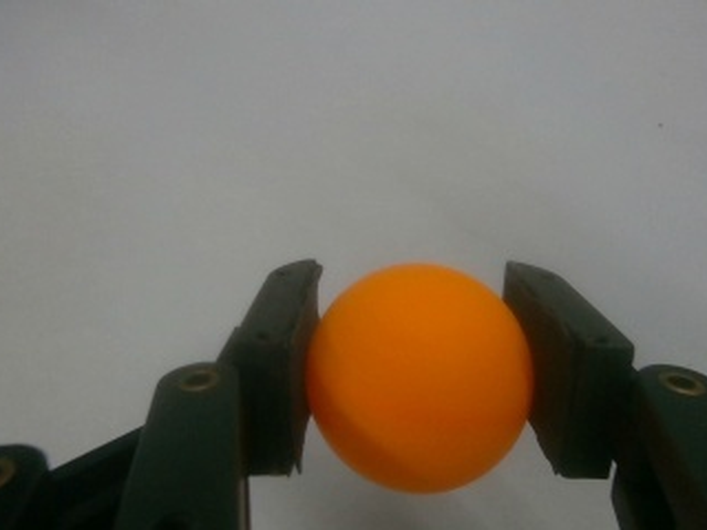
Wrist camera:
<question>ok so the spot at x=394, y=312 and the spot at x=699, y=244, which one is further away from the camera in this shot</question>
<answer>The spot at x=699, y=244.</answer>
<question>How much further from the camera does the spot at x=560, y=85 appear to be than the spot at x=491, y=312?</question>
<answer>6.1 in.</answer>
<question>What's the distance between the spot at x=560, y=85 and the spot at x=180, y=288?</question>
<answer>7.9 in.</answer>
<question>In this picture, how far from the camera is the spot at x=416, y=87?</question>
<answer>9.2 in.</answer>
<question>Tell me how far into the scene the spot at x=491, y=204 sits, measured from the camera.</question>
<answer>7.7 in.</answer>
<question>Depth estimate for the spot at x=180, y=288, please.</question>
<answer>7.0 in.</answer>
